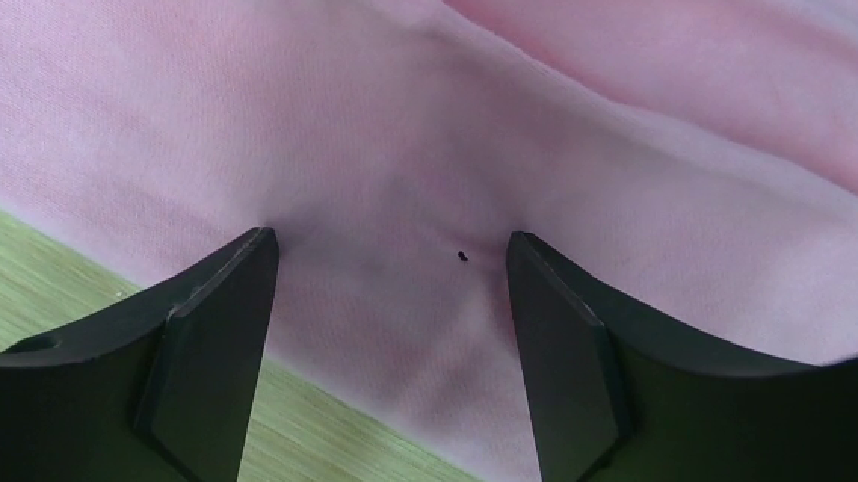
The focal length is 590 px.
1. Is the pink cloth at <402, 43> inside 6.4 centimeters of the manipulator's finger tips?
yes
